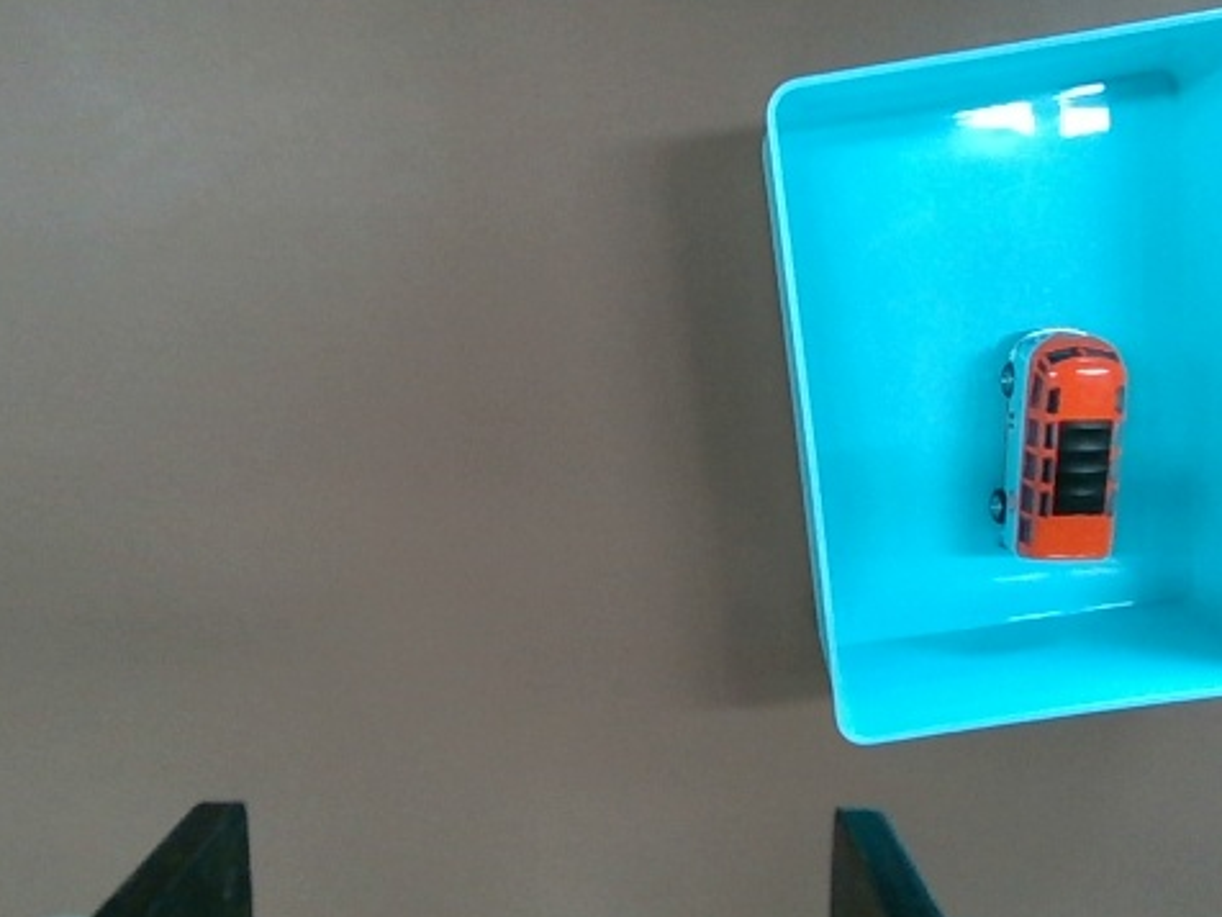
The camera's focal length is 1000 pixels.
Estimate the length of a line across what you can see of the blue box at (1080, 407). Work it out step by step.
True size ≈ 31.7 cm
Edges: (1038, 41), (1116, 707)
Size in the image = √((1116 - 1038)² + (707 - 41)²) = 671 px
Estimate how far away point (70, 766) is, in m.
0.621
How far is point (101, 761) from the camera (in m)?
0.620
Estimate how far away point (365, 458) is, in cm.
57.5
